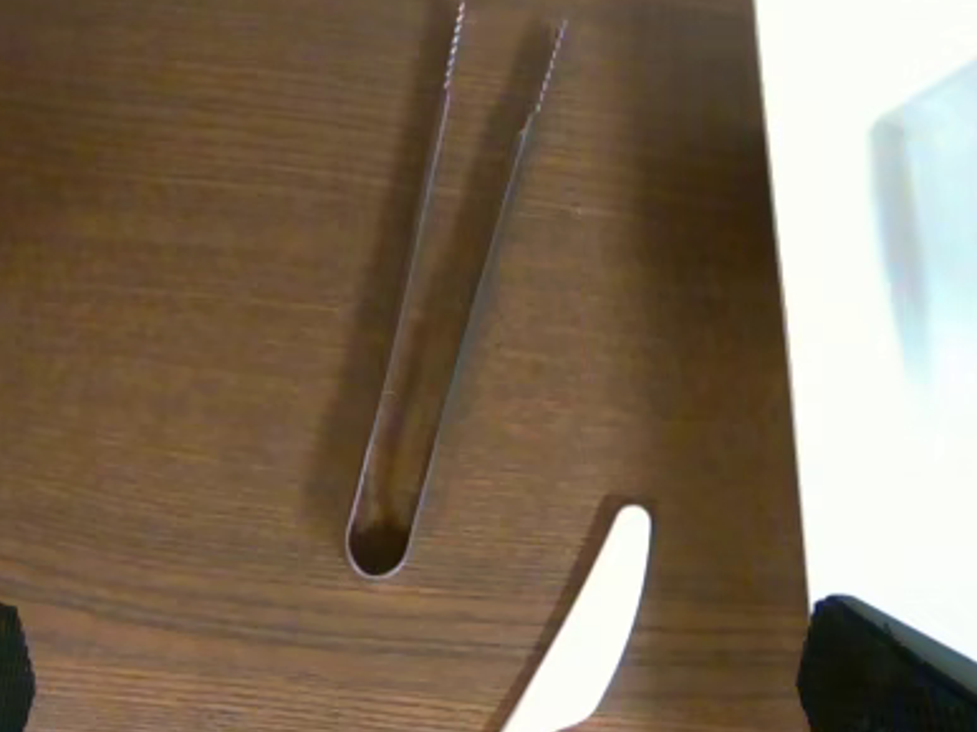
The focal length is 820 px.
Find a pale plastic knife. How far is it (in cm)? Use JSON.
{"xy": [574, 677], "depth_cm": 27.2}
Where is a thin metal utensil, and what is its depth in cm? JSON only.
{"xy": [382, 521], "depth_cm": 28.6}
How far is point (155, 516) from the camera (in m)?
0.283
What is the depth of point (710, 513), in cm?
29.0
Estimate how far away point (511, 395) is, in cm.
29.9
